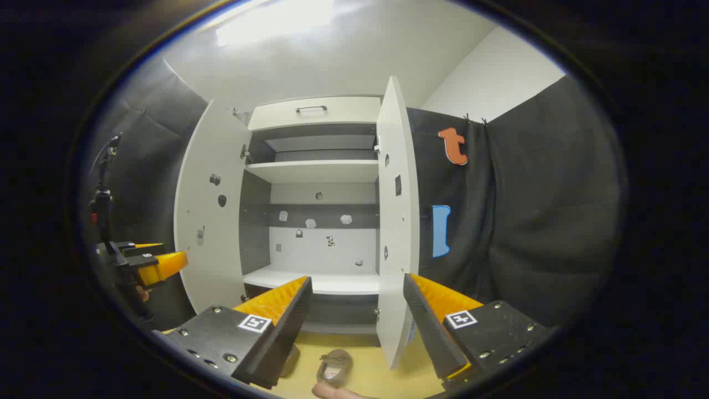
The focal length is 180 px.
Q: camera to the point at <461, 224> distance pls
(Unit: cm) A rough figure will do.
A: 89cm.
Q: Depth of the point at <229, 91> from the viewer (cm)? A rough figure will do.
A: 133cm.
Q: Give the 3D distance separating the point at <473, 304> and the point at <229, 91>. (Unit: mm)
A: 2651mm.
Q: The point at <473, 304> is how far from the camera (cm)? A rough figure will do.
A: 8cm.
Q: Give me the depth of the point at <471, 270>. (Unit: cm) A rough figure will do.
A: 86cm.
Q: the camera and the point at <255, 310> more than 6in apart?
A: No.
